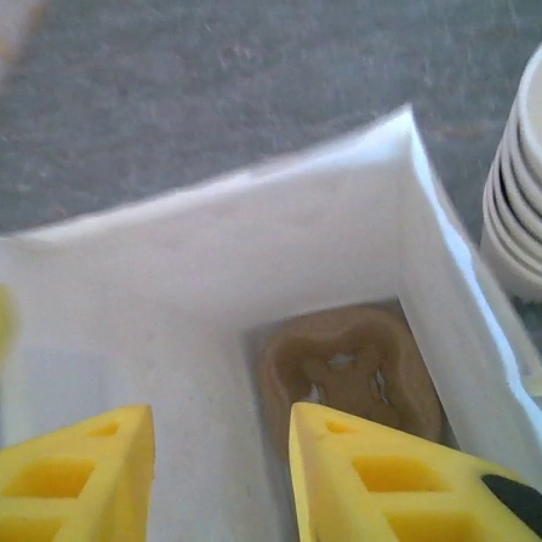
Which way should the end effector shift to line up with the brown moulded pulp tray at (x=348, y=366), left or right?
Right
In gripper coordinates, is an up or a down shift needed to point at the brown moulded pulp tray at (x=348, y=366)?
Down
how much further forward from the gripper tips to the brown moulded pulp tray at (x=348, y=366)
Approx. 185 millimeters
